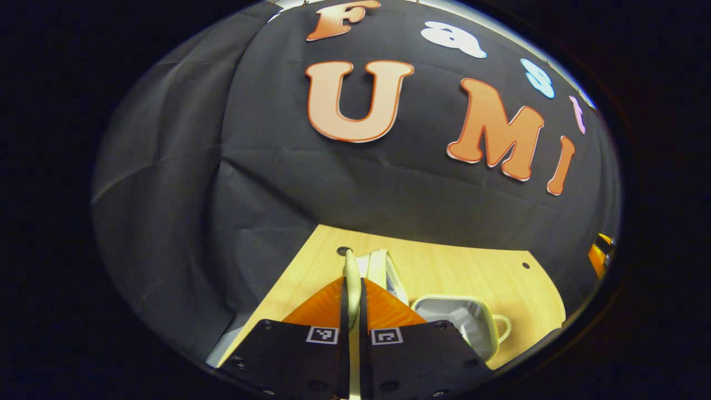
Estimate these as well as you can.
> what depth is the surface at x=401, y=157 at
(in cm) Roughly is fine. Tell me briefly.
In this image, the depth of the surface at x=401, y=157 is roughly 51 cm.
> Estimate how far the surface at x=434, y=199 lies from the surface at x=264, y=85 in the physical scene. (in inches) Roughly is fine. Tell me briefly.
Straight-line distance, the surface at x=264, y=85 to the surface at x=434, y=199: 30 in.
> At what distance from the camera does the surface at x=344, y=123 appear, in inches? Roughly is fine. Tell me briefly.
Measured from the camera, the surface at x=344, y=123 is 19 in away.
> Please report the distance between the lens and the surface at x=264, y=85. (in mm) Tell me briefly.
Measured from the camera, the surface at x=264, y=85 is 421 mm away.
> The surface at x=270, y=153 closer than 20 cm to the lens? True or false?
False
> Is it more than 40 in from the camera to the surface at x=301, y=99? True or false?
False
